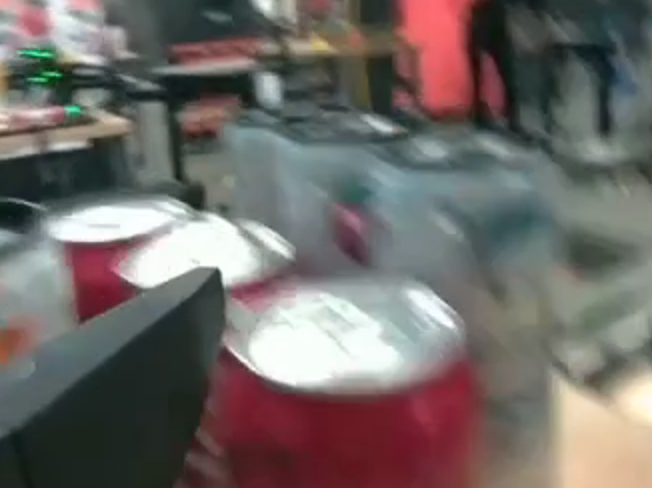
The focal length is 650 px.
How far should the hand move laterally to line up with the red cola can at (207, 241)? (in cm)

The sideways correction needed to align the end effector with the red cola can at (207, 241) is 7.3cm left.

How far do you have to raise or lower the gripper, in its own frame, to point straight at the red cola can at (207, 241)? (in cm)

The up/down move of the end effector in its own frame that lines it up with the red cola can at (207, 241) is 3.5cm down.

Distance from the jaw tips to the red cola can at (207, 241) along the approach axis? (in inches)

The axial distance from the jaws to the red cola can at (207, 241) is 3.8in.

